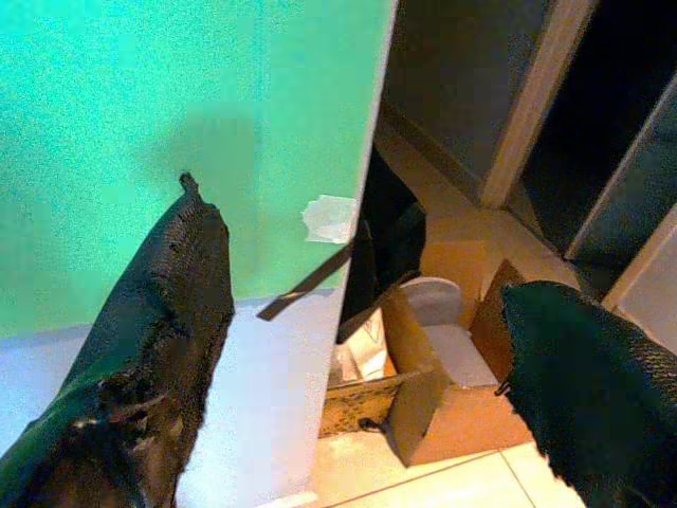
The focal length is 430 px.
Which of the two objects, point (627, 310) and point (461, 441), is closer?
point (461, 441)

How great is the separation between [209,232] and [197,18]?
0.639 ft

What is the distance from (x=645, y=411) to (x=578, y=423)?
0.61 inches

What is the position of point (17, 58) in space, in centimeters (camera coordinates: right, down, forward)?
(-16.2, -9.7, 21.3)

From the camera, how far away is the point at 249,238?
12.91 inches

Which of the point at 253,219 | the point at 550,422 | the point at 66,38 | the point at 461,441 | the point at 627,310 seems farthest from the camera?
the point at 627,310

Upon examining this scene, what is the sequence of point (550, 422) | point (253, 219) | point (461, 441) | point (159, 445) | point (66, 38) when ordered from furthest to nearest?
point (461, 441), point (253, 219), point (66, 38), point (550, 422), point (159, 445)

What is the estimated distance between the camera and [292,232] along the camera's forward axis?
1.110 ft

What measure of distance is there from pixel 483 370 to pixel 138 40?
81.9cm

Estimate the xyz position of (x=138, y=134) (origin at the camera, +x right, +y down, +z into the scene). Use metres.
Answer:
(-0.121, -0.069, 0.254)

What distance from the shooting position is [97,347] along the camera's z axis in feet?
0.199

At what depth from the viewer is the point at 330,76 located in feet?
0.890

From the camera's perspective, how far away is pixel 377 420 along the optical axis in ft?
2.860

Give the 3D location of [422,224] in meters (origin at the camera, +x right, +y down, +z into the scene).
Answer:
(0.108, -0.033, 0.553)

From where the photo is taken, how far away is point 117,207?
278mm

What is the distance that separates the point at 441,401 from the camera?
2.399 ft

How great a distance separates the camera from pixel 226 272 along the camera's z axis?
93 mm

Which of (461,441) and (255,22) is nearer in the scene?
(255,22)

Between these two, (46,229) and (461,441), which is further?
(461,441)

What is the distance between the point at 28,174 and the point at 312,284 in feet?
0.727

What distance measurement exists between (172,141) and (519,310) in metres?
0.238

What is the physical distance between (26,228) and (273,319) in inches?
8.09

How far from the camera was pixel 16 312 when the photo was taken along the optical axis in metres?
0.305
